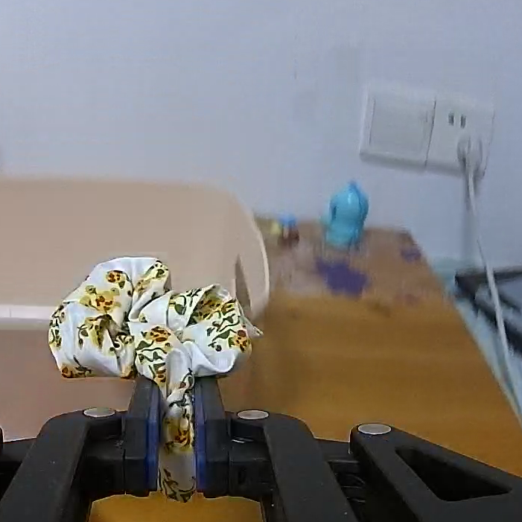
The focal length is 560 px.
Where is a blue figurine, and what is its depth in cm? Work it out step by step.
Location: (343, 221)
Edge pixels: (337, 247), (354, 182)
Apparent span = sqrt((354 - 337)^2 + (247 - 182)^2) = 67 px
Physical span ≈ 7.3 cm
Distance = focal length * physical span / apparent span = 560 * 7.3 / 67 = 61.0 cm
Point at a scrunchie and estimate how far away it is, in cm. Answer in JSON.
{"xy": [124, 325], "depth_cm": 13.9}
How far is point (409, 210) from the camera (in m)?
0.64
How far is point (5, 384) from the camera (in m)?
0.23
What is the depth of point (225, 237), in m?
0.37
